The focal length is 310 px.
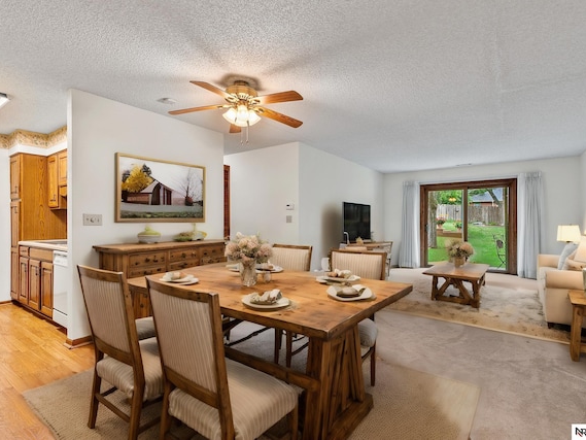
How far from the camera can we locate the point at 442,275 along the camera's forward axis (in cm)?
429

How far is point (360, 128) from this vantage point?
4.21 meters

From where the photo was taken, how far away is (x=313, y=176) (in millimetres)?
5374

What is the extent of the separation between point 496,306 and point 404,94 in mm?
3197

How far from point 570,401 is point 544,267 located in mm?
3268

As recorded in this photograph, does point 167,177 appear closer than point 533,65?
No

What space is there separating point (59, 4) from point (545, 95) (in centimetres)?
395

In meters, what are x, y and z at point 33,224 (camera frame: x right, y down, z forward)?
(-3.56, 0.06, 4.42)

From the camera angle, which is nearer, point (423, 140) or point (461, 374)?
point (461, 374)

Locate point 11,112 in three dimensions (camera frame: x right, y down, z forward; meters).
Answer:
(-3.23, -1.23, 3.71)

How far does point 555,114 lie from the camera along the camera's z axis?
3501 millimetres

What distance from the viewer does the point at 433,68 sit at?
2511 millimetres

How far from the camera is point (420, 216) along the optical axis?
7.78 meters

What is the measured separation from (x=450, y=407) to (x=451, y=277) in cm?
252

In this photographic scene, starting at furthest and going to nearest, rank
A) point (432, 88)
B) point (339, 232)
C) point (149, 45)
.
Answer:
point (339, 232) > point (432, 88) > point (149, 45)

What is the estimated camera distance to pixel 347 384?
191 centimetres

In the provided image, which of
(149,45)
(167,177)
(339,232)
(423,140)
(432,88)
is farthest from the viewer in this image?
(339,232)

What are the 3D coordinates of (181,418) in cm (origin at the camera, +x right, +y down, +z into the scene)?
(-49, 87, 139)

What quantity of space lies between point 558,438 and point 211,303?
2.08 meters

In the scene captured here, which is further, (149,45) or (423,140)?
(423,140)

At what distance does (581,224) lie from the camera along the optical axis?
5.58 m

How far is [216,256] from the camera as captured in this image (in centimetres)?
390

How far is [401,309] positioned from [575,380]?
1962 mm
